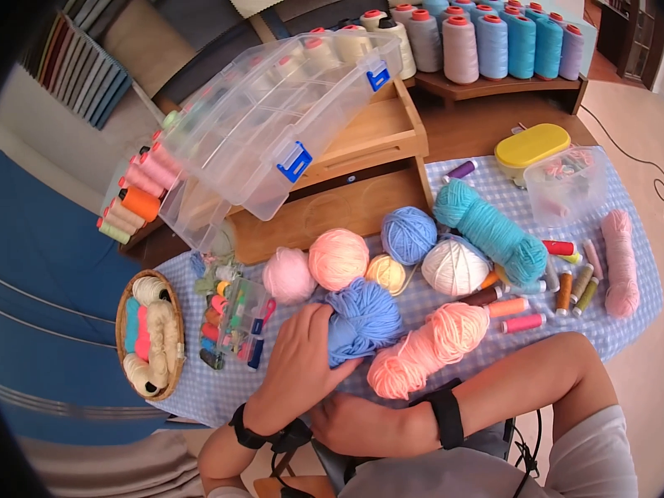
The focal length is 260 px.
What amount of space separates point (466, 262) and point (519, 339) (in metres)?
0.13

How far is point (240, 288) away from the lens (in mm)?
400

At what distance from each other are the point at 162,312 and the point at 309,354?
301mm

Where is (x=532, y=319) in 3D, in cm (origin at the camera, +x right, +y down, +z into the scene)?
(24.1, 8.6, 23.0)

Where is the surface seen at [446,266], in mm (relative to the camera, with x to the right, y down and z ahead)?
(123, 19, 255)

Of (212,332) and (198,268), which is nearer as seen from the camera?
(212,332)

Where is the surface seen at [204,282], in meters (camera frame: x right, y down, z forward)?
(-0.242, 0.062, 0.436)

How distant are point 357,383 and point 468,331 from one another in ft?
0.55

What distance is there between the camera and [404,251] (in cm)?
28.8

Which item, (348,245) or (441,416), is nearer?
(441,416)

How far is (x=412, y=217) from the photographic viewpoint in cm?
28.3

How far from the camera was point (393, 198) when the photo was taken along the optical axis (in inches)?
14.23

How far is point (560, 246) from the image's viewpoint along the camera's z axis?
0.22 meters

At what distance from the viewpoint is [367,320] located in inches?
11.00

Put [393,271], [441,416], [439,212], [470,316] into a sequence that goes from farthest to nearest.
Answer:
[393,271], [439,212], [470,316], [441,416]

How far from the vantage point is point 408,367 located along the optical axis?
0.23m

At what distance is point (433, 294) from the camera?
31.1cm

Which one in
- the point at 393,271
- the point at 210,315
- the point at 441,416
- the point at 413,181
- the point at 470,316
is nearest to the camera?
the point at 441,416

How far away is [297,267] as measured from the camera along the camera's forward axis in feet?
1.07

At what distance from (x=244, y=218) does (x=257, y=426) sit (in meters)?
0.33

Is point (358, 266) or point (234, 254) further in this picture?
point (234, 254)

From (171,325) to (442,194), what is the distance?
0.48 m

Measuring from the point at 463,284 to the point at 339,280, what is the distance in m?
0.14
